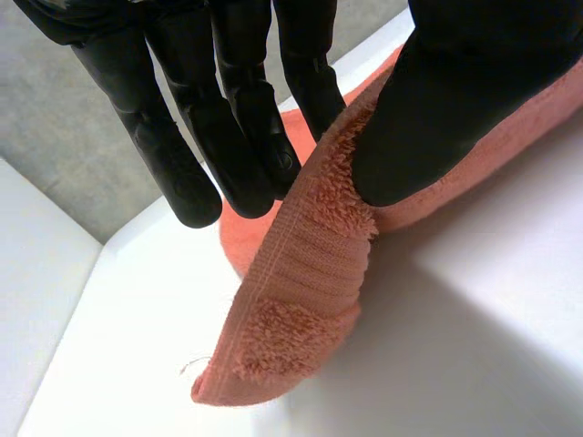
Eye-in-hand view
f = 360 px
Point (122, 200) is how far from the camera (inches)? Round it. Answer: Close to 28 inches.
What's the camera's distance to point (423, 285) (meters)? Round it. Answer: Roughly 0.19 meters from the viewpoint.
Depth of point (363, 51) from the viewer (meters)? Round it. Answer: Approximately 0.64 meters.
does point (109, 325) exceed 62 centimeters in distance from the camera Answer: no
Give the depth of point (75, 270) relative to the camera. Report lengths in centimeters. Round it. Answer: I'd say 56 centimeters.
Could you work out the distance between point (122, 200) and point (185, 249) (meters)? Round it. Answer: My estimate is 0.37 meters.
